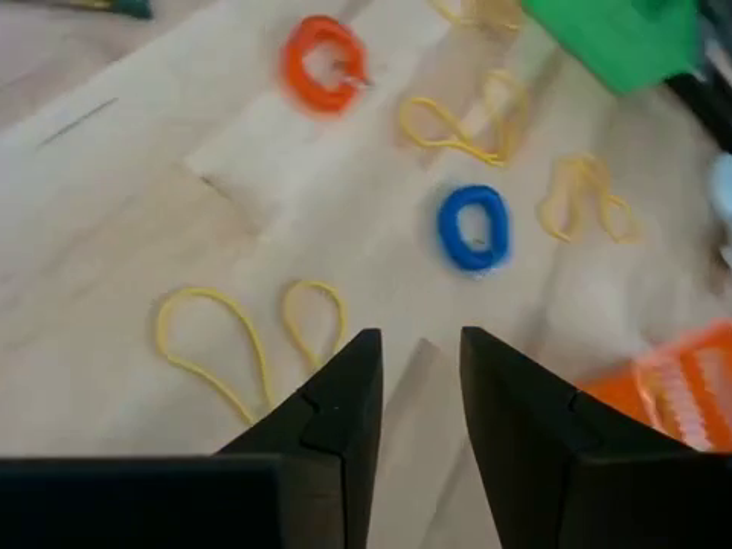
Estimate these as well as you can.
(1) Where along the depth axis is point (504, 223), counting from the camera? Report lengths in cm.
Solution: 28.4
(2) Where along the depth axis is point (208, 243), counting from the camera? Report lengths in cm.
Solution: 20.6
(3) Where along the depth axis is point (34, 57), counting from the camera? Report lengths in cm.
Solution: 19.5
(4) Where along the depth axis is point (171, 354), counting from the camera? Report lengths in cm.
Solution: 18.8
